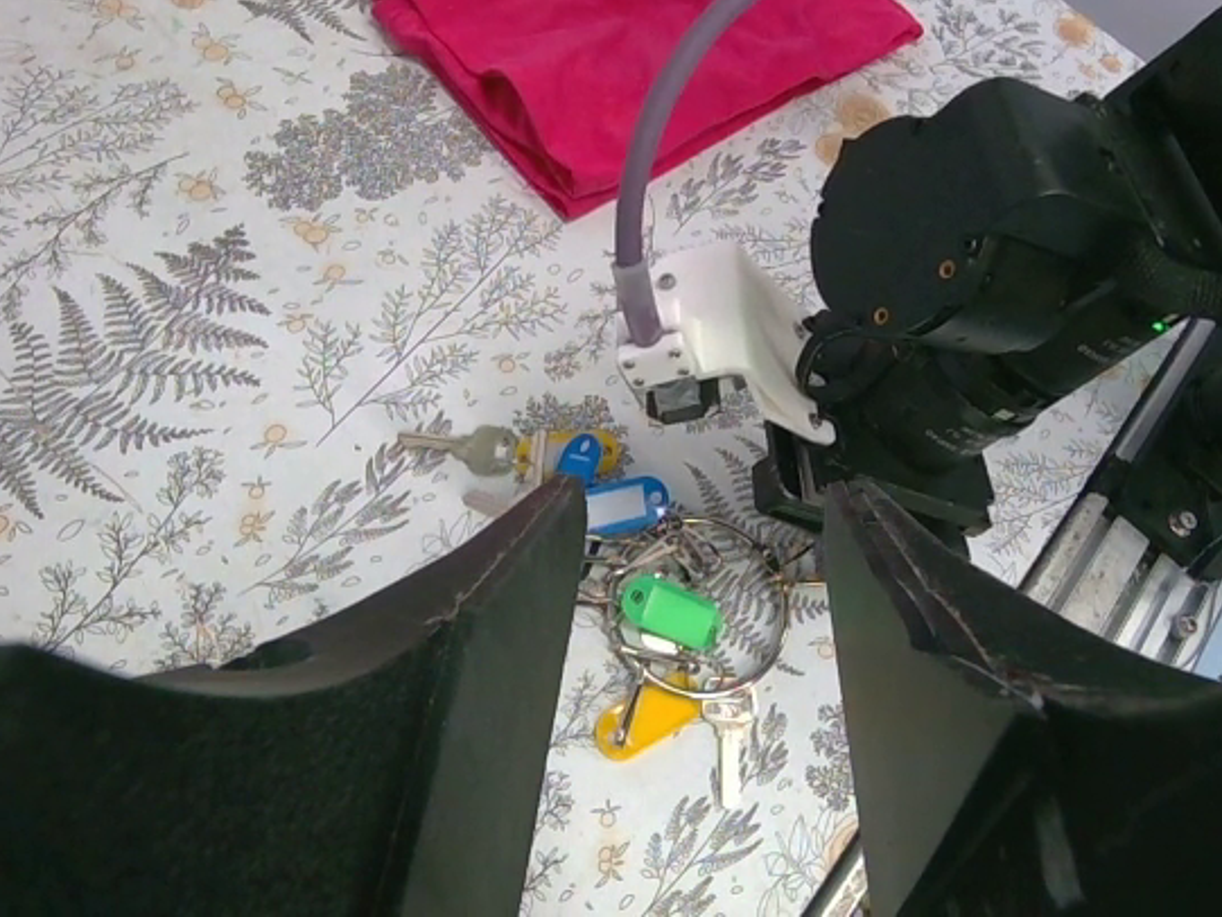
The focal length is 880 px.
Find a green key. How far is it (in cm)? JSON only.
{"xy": [674, 613], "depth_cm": 38.5}
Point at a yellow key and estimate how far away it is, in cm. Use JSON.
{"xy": [662, 712], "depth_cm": 37.2}
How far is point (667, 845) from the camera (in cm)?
35.1
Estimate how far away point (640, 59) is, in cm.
50.9
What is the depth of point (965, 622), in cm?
8.4
